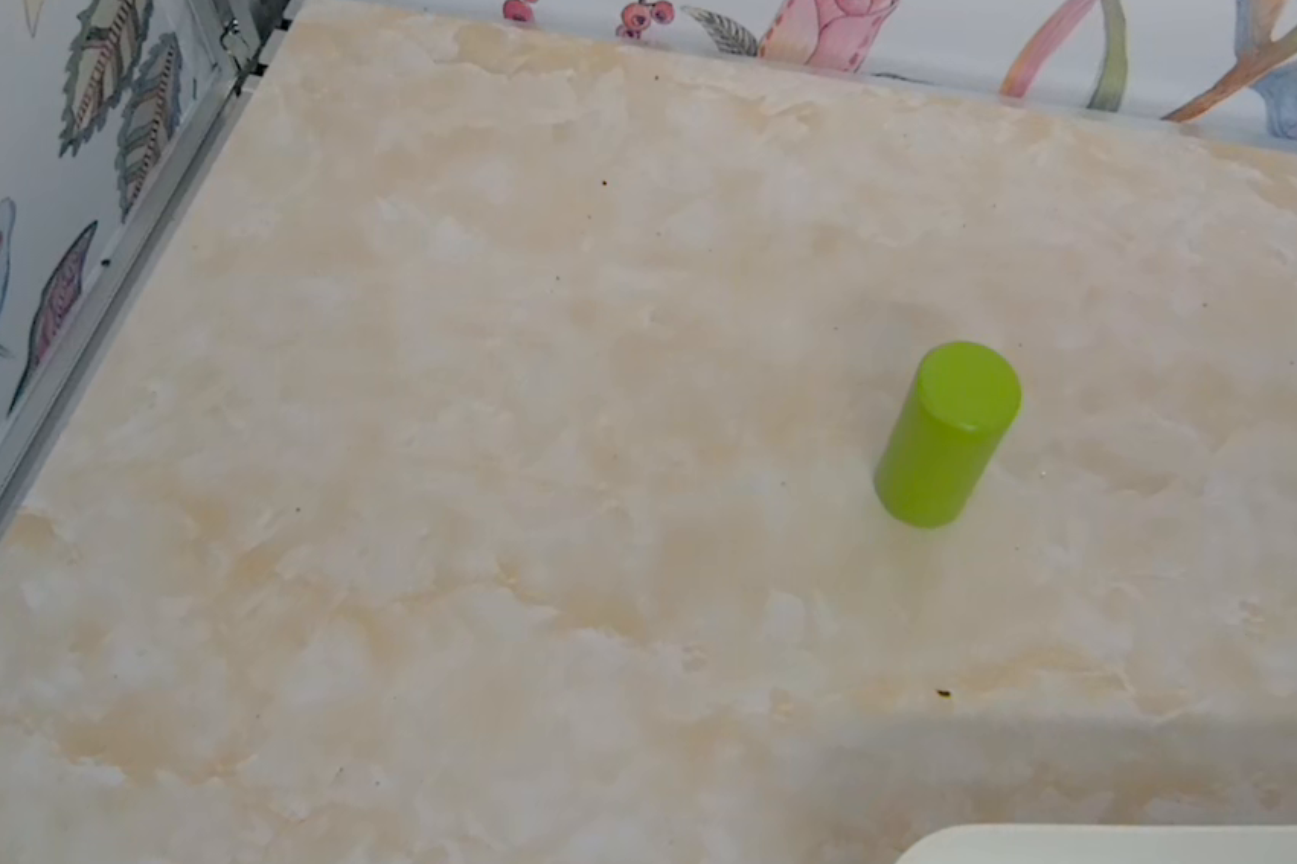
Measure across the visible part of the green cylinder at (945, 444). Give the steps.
Real size ≈ 6.0 cm
Opposite edges: (913, 525), (987, 344)
Apparent size = √((987 − 913)² + (525 − 344)²) = 196 px
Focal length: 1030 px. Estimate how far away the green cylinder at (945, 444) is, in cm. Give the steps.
Depth = focal length × real size ÷ apparent size = 1030 × 6.0 ÷ 196 = 31.5 cm
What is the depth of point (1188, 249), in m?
0.39
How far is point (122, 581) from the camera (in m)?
0.32
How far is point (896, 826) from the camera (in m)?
0.28
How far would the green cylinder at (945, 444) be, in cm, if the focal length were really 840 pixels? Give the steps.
Depth = focal length × real size ÷ apparent size = 840 × 6.0 ÷ 196 = 25.7 cm
